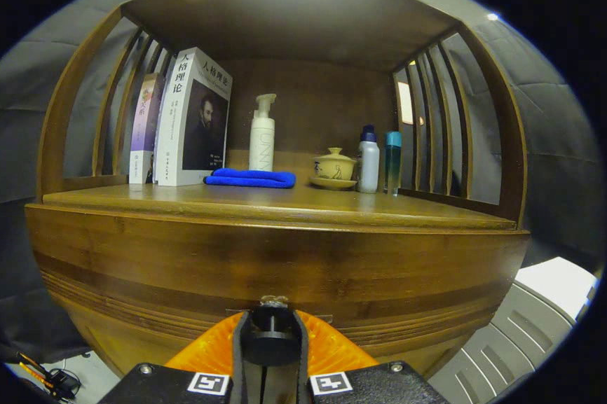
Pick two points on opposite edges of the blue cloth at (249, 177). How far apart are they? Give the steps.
Actual size ≈ 13.5 cm
Edge pixels: (210, 176), (295, 180)
Apparent size = √((295 - 210)² + (180 - 176)²) = 85 px
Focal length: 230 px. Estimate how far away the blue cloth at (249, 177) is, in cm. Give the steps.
Depth = focal length × actual size / apparent size = 230 × 13.5 / 85 = 36.5 cm
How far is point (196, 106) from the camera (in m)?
0.302
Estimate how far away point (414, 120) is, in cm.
35.3
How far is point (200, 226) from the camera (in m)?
0.156
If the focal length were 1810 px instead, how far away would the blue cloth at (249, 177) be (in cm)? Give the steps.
Depth = focal length × actual size / apparent size = 1810 × 13.5 / 85 = 287.5 cm
